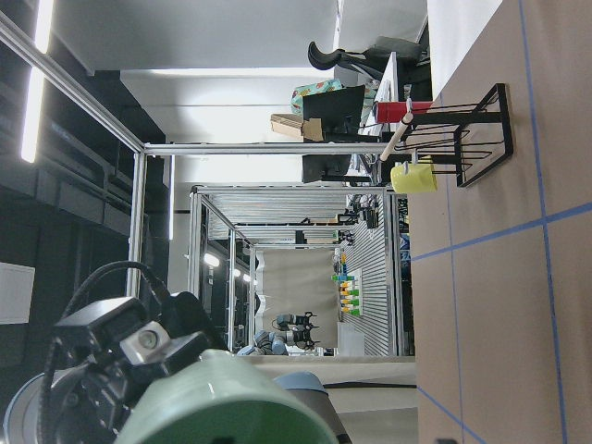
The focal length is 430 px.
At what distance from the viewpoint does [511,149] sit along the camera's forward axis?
718 millimetres

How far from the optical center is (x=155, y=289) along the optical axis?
0.349 meters

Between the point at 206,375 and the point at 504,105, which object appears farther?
the point at 504,105

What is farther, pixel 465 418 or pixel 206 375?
pixel 465 418

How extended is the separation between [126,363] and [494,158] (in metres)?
0.755

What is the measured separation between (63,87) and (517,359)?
1.127 metres

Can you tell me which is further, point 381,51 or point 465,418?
point 381,51

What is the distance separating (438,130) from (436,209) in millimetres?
207

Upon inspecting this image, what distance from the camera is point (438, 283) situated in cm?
113.0

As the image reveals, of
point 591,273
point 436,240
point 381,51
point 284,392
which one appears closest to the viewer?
point 284,392

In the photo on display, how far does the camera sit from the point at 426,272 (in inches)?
48.69

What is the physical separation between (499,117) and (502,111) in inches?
0.55

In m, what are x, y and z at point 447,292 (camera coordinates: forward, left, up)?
(1.064, -0.376, -0.180)

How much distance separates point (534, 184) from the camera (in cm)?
65.5

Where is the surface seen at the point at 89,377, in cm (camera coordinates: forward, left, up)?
(24.3, 11.8, -9.0)

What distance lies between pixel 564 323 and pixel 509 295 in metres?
0.159

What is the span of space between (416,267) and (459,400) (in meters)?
0.452

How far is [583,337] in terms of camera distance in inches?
21.35

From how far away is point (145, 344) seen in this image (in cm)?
19.5

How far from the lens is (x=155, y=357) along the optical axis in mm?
187

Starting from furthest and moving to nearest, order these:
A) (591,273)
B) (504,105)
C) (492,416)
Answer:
(492,416) > (504,105) > (591,273)

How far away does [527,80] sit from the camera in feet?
2.196

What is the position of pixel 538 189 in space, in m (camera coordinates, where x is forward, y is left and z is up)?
(0.640, -0.364, 0.047)
